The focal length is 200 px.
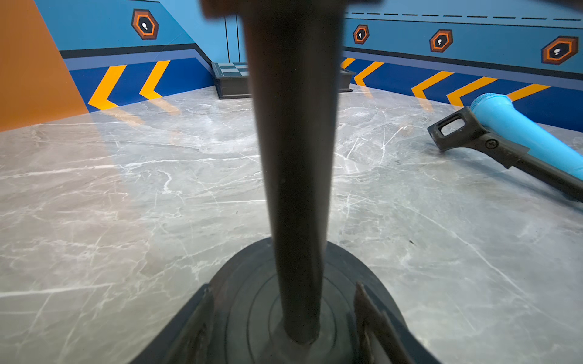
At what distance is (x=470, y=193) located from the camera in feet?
0.698

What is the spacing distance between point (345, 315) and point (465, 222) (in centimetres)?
15.7

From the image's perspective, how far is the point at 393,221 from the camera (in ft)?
0.583

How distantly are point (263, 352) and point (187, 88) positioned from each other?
52.3cm

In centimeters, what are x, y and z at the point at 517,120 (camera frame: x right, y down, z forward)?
(33.4, -7.8, 29.3)

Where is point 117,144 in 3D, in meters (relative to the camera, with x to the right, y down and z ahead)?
(-0.210, -0.039, 0.255)

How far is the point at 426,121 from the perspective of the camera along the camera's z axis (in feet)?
1.211

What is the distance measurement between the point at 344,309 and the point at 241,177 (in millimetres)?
152

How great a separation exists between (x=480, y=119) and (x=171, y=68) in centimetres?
60.1

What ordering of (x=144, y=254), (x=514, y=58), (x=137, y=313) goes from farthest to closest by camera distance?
(x=514, y=58), (x=144, y=254), (x=137, y=313)

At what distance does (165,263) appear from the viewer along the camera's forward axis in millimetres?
138

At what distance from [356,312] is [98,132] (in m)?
0.363

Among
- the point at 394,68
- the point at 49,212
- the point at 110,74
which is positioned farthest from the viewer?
the point at 394,68

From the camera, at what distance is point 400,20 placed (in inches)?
20.45

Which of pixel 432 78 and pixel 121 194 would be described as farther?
pixel 432 78

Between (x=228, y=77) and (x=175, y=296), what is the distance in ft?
1.237

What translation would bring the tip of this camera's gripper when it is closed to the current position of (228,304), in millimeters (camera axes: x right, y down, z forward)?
(-28, 8, 6)

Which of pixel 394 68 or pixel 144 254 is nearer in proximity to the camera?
pixel 144 254

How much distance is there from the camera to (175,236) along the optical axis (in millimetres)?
155

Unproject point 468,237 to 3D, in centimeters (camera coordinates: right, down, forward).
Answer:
(15.1, 4.6, 16.7)

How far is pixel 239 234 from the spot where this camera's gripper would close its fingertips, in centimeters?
7.4

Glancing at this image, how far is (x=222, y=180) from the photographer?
8.26 inches

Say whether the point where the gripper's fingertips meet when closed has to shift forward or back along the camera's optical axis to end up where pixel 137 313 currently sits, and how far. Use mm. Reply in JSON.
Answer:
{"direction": "forward", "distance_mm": 20}

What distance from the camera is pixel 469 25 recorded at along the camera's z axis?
17.81 inches

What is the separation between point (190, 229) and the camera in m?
0.161

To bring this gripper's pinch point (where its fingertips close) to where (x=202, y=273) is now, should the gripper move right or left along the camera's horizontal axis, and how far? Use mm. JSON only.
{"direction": "left", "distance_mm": 55}

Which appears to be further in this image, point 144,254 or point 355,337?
point 144,254
